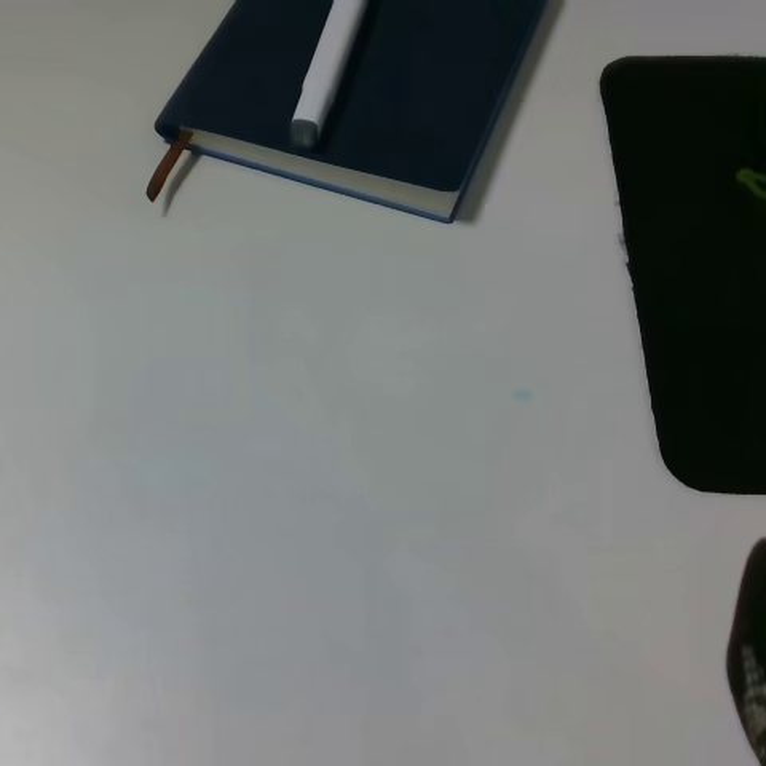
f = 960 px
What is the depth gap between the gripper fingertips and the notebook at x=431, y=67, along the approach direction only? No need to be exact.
Along where the gripper points, the separation between its tips and the notebook at x=431, y=67 is 41 centimeters.

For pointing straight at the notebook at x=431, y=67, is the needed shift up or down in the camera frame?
In image space, the end effector points at the notebook at x=431, y=67 after moving up.

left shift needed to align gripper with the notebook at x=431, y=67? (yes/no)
No

